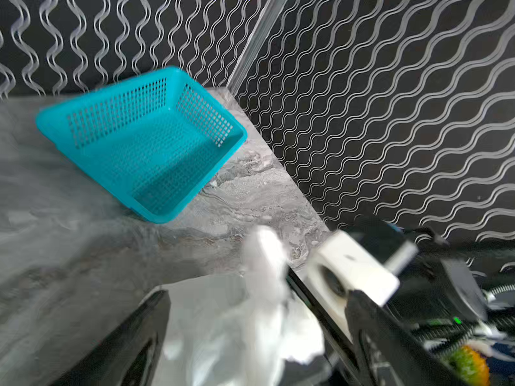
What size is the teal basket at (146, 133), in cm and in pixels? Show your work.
Actual span: about 25.8 cm
Edge pixels: (99, 90), (204, 184)
Span in pixels = sqrt((204 - 99)^2 + (184 - 90)^2) = 141 px
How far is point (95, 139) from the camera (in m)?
0.455
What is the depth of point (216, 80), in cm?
80.7
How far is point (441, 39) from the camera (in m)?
0.465
